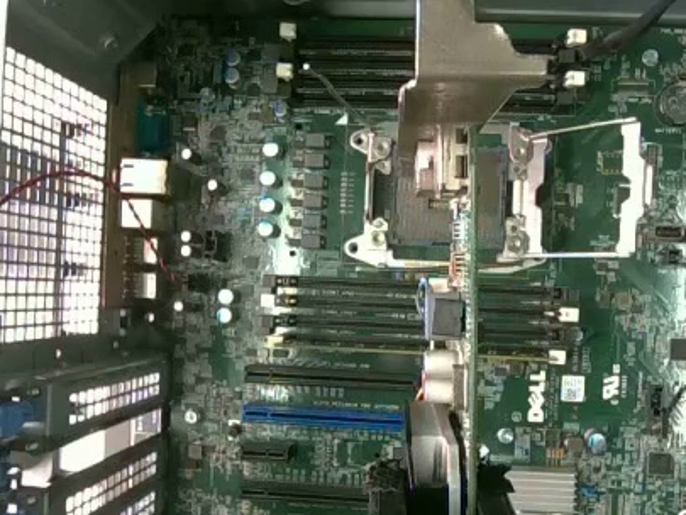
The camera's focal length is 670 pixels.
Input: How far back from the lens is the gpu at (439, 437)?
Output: approximately 14.3 centimeters
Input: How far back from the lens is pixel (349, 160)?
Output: approximately 35.0 centimeters
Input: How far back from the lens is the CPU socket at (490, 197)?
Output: approximately 33.5 centimeters
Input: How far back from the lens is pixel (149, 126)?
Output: approximately 36.1 centimeters
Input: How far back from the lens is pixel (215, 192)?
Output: approximately 35.4 centimeters
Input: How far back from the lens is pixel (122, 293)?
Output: approximately 34.4 centimeters
